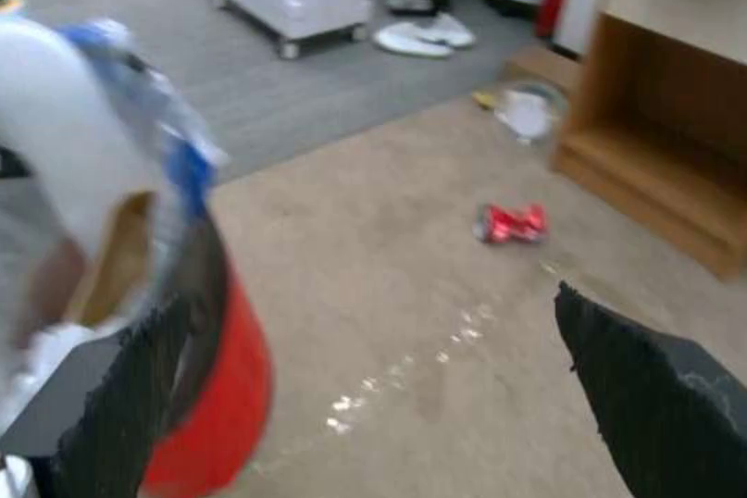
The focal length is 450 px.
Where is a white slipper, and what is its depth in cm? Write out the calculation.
Position in the image: (448, 31)
Opposite edges: (428, 26), (474, 35)
Span in the image = √((474 − 428)² + (35 − 26)²) = 47 px
True span ≈ 16.2 cm
Depth = focal length × true span / span in the image = 450 × 16.2 / 47 = 155.1 cm
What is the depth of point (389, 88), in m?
1.359
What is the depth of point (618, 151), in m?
1.020
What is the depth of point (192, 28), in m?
1.601
